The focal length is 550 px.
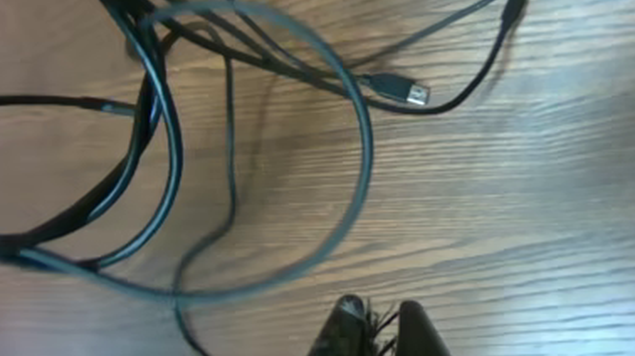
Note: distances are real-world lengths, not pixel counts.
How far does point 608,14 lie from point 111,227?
47.5cm

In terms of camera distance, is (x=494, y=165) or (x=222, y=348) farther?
(x=222, y=348)

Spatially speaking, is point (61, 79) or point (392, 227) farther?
point (61, 79)

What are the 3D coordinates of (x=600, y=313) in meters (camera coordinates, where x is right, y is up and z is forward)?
(0.190, -0.091, 0.353)

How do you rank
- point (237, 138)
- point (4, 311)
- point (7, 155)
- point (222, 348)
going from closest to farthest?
point (237, 138) < point (222, 348) < point (7, 155) < point (4, 311)

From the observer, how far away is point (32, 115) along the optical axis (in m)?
0.58

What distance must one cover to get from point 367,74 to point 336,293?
0.18m

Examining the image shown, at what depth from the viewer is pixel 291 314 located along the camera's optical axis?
48.1 centimetres

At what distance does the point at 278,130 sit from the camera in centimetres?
44.1

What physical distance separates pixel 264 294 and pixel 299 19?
0.24 metres

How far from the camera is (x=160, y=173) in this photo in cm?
51.3

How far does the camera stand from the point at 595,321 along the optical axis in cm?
35.6

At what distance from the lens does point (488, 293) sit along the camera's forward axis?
1.275ft

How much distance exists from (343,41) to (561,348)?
10.53 inches

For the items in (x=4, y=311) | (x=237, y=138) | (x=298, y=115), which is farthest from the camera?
(x=4, y=311)

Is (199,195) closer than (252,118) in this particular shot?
No

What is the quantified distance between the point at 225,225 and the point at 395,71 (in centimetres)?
20.8

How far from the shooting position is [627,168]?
1.054ft

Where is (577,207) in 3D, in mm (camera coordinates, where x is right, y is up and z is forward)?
(171, -20, 343)

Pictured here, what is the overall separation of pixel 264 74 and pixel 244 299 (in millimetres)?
200

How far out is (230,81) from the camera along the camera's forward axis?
45.1 centimetres

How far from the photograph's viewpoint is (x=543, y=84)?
33.3cm

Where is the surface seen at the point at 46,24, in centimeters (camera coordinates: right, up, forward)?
(-25.2, 14.6, 53.7)
